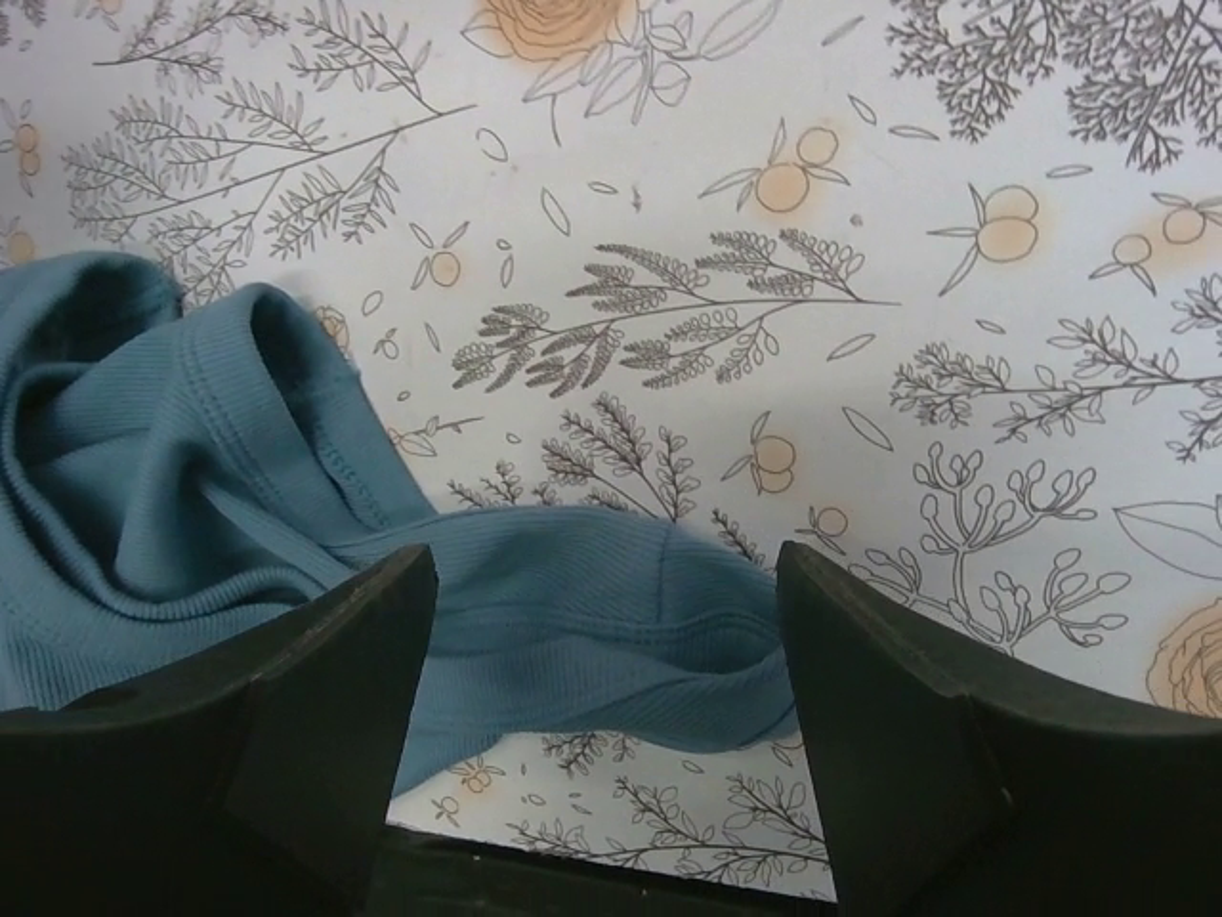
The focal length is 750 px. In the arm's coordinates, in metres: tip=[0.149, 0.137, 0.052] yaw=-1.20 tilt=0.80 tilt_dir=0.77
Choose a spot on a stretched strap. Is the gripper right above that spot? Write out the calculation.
Stretched strap: pixel (573, 631)
Going straight down, the gripper lands at: (649, 533)
Gap right in the picture: about -0.017 m
Gap up in the picture: about -0.024 m
Picture right, in the arm's axes = (cos(yaw), sin(yaw)) = (cos(-1.20), sin(-1.20)) = (0.362, -0.932)
Picture up, in the arm's axes = (-sin(yaw), cos(yaw)) = (0.932, 0.362)
Move = gap right * picture right + gap up * picture up = -0.017 * (0.362, -0.932) + (-0.024) * (0.932, 0.362) = (-0.029, 0.007) m
Goal = tip + move = (0.149, 0.137) + (-0.029, 0.007) = (0.120, 0.144) m
Length of the move = sqrt((-0.029)^2 + 0.007^2) = 0.030 m
Lined up (within 0.02 m)? 0.030 >= 0.02, so no
